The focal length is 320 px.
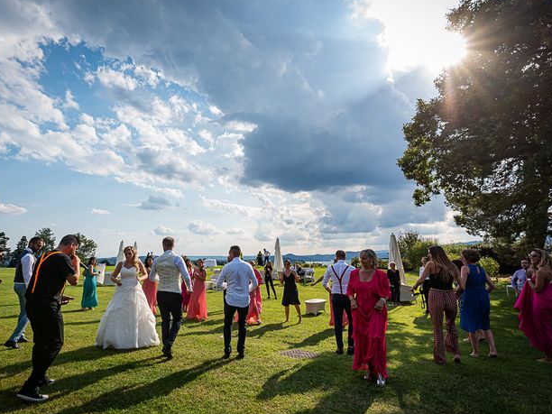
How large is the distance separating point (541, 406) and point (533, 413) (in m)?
0.39

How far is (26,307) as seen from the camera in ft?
15.0

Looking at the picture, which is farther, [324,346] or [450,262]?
[324,346]

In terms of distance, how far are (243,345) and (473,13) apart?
15.0m

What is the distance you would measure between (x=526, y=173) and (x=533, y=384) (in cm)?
799

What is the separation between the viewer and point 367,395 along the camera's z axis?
4.67 m

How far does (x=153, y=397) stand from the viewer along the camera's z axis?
15.0 feet

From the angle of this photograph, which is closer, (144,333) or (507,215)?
(144,333)

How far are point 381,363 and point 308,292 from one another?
611 inches

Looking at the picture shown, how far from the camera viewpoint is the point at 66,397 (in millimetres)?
4528

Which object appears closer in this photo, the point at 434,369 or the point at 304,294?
the point at 434,369

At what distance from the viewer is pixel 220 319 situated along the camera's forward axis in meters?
11.1

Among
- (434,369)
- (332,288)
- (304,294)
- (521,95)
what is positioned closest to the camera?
(434,369)

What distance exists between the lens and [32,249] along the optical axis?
727cm

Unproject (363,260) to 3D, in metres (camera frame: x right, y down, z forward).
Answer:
(1.50, 0.92, 5.50)

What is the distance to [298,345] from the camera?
7.73 metres

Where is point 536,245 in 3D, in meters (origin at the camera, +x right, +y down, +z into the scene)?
(13.35, 2.00, 16.30)

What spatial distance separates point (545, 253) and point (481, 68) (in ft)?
26.0

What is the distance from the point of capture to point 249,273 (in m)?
6.74

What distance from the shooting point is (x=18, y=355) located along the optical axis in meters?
6.37

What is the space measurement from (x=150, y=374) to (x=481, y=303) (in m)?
6.66

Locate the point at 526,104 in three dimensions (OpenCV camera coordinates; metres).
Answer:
(8.79, -3.60, 11.15)

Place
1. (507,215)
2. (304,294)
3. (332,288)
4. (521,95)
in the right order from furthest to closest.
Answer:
(304,294)
(507,215)
(521,95)
(332,288)
